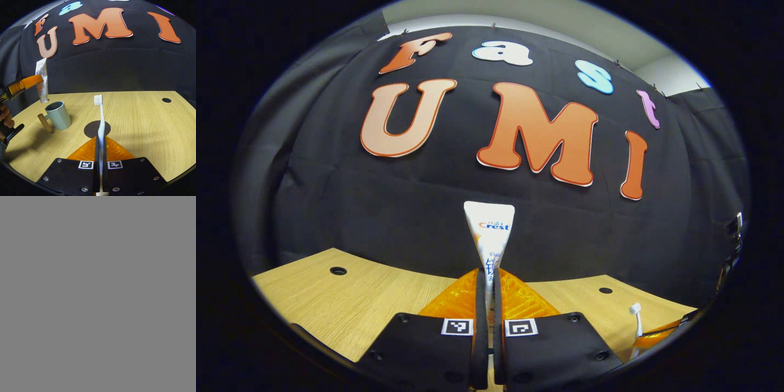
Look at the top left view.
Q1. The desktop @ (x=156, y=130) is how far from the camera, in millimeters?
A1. 216

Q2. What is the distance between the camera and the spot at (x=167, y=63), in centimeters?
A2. 34

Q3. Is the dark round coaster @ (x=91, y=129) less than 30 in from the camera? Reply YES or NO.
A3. YES

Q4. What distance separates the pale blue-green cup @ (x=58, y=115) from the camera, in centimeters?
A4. 27

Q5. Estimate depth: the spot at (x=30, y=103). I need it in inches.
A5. 31

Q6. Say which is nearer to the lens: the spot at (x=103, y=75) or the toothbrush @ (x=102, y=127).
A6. toothbrush @ (x=102, y=127)

